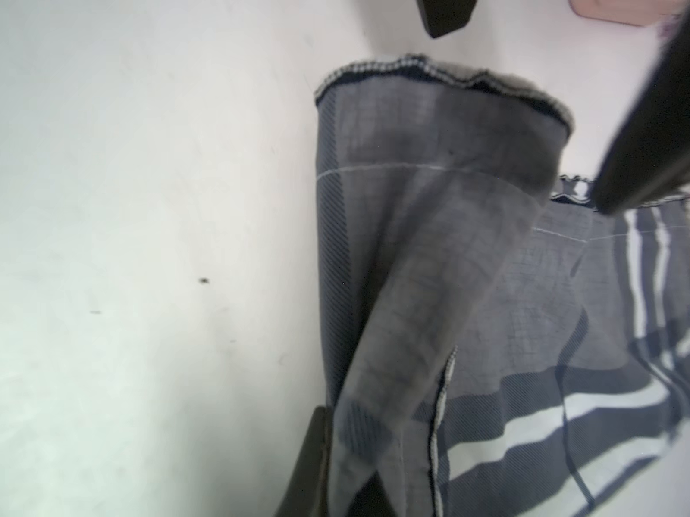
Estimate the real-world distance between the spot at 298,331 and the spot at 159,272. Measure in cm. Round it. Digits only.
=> 5
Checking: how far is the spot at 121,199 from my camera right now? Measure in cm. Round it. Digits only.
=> 9
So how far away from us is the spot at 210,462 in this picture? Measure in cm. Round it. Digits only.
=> 9
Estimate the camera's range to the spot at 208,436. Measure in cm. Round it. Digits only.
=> 10
